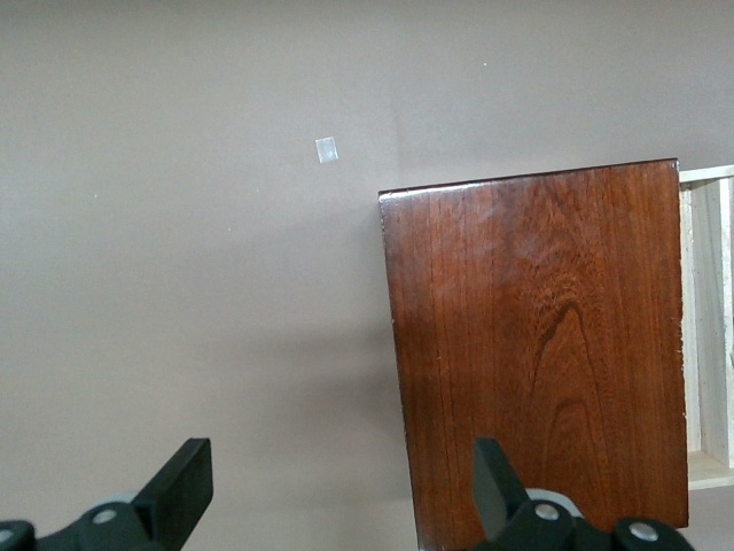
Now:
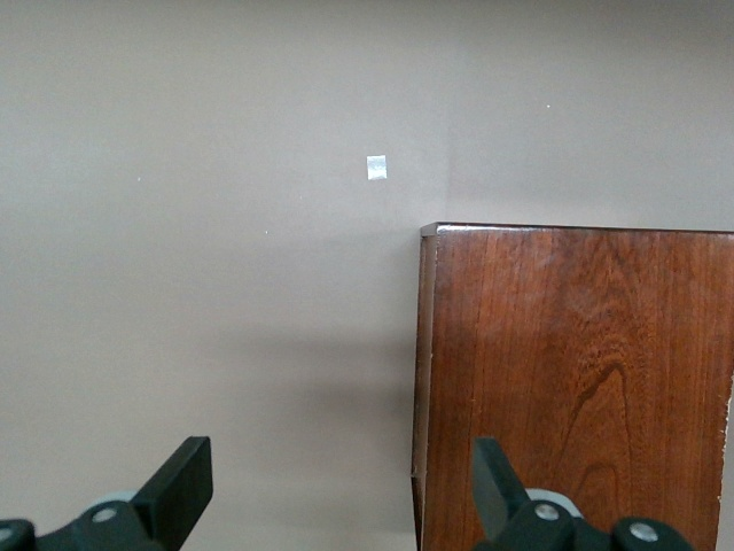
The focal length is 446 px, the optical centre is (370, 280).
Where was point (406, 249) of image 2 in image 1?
[367, 225]
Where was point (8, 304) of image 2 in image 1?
out of view
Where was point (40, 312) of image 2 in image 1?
[21, 341]
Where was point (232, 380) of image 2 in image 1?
[219, 378]
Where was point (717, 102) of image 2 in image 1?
[648, 36]
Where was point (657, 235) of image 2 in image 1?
[592, 173]
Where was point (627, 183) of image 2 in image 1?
[573, 128]
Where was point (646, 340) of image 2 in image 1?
[595, 275]
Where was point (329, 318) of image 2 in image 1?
[304, 304]
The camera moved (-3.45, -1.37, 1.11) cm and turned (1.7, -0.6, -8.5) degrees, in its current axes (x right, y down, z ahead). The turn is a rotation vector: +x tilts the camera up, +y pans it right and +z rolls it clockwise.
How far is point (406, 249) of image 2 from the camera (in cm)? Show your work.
Same point in image 1: (367, 225)
Lens distortion: small
Corrected for the turn = (367, 225) rotated by (-1.7, 0.6, 8.5) degrees = (379, 239)
Shift in x = 379 − 406 = -27 px
Pixels from centre = 379 − 370 = 9 px
Depth = (focal length × move right − pixels from centre × move ahead) ÷ shift = (446 × (-3.45) − 9 × 1.11) ÷ (-27) = (-1538.7 − 9.99) ÷ (-27) = -1548.69 ÷ (-27) = 57.4 cm
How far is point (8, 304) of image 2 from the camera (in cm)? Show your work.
Same point in image 1: out of view, so can't triangulate
Estimated depth ≈ 60.1 cm
